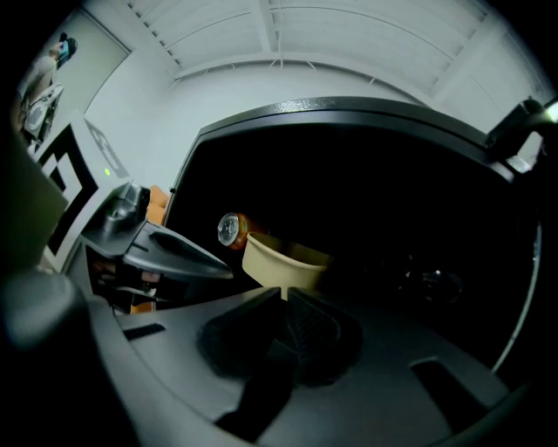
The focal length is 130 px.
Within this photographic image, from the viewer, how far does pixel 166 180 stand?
3.313 feet

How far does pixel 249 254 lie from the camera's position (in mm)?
142

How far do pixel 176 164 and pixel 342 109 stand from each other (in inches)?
58.48

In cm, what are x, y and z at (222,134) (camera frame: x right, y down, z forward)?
(-6.4, -9.6, 12.2)

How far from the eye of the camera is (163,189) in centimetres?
101.2

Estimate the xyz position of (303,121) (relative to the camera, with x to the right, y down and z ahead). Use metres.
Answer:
(0.015, -0.068, 0.075)

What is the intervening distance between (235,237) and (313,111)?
0.18 m

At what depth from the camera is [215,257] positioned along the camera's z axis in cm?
14.0

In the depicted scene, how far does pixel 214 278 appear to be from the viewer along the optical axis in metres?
0.10

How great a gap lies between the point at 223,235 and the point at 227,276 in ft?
0.33

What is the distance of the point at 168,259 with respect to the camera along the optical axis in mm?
77

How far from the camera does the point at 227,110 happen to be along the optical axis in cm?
98.5

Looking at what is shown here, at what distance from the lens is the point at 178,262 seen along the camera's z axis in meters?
0.08

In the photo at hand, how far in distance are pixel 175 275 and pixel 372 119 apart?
0.16 m

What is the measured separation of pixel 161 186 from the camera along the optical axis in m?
1.01

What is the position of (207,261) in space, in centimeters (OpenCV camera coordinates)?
(-7.9, 4.2, 12.8)
